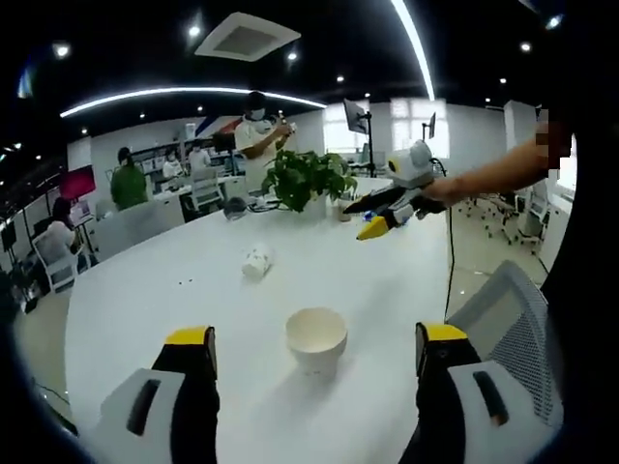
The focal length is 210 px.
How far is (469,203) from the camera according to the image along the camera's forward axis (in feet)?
11.348

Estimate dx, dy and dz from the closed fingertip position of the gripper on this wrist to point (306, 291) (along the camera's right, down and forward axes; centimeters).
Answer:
(-1.6, 8.2, 32.0)

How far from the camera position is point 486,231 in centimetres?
237.0

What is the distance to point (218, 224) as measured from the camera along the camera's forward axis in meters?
0.927

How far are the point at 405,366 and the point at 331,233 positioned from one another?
21.41 inches

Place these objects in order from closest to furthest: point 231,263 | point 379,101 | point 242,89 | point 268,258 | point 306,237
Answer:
point 268,258, point 231,263, point 306,237, point 242,89, point 379,101

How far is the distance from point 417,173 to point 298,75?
464.6 centimetres

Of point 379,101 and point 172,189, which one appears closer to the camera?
point 172,189

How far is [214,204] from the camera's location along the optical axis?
285.1cm

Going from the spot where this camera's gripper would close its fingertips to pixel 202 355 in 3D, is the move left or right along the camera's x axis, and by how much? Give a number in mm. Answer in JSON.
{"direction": "left", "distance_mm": 48}

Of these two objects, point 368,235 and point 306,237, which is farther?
point 306,237

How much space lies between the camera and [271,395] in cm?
21.7

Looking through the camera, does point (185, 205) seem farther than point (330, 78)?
No

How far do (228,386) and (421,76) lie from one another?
17.456ft

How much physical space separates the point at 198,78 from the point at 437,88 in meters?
5.187

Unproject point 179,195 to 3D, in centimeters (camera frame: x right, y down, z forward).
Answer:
(-197.9, -53.3, 249.4)

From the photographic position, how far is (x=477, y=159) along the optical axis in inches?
141.98

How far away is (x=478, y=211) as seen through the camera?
3.233 meters

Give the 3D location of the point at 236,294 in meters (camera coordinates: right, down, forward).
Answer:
(-0.183, 0.146, 0.441)

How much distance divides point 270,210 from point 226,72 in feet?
12.056

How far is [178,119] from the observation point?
405.0cm

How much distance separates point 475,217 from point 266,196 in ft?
12.192

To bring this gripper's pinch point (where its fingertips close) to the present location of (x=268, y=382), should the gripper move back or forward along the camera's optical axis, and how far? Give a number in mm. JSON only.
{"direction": "forward", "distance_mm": 114}

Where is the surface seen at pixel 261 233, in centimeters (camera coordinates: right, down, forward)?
(-20.6, 0.5, 78.2)

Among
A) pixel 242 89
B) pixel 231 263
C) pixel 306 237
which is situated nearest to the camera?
pixel 231 263

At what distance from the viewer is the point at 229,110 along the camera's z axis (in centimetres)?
494.7

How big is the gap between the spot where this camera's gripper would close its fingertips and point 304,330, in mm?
121
